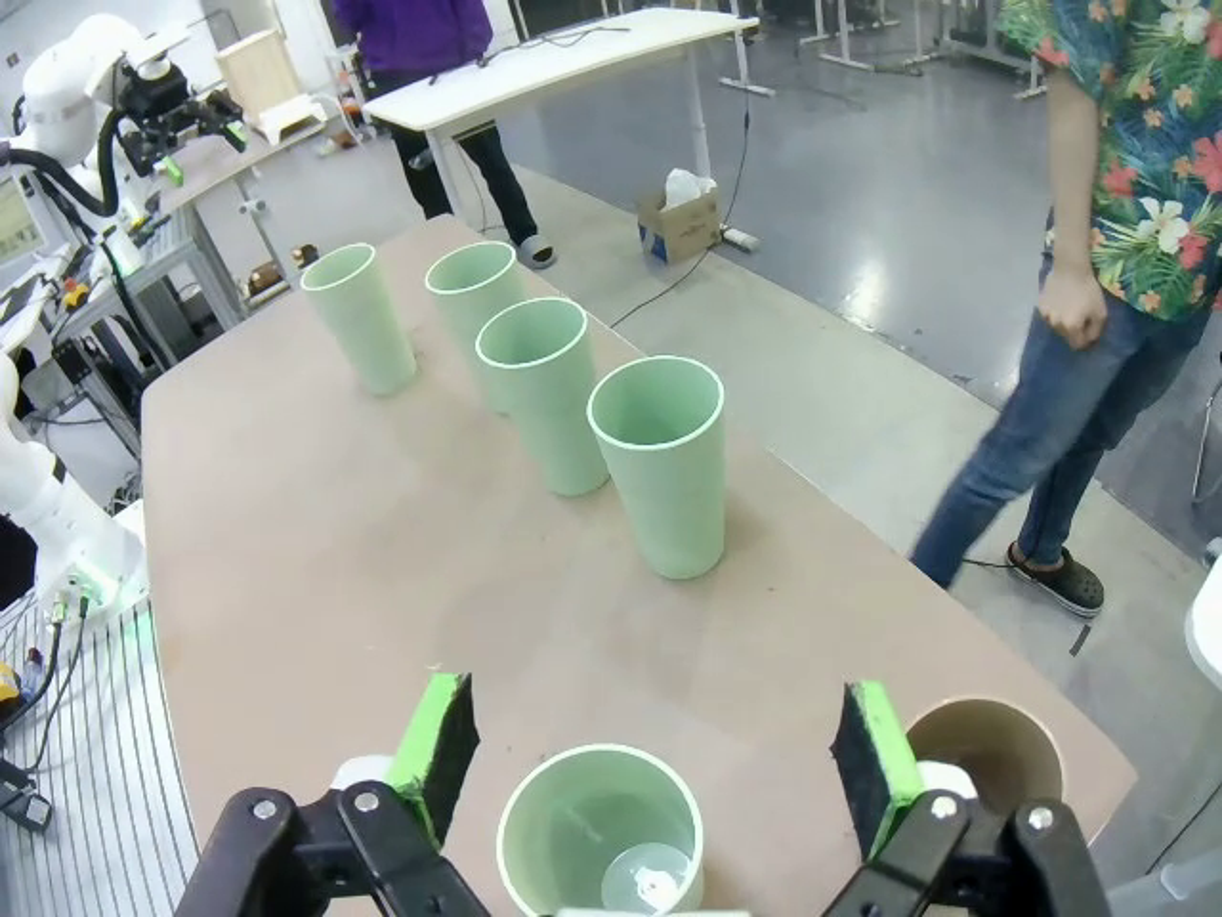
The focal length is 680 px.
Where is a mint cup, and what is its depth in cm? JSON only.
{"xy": [655, 411], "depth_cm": 48.6}
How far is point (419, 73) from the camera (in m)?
2.103
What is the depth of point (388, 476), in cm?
67.2
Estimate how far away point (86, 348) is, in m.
1.902
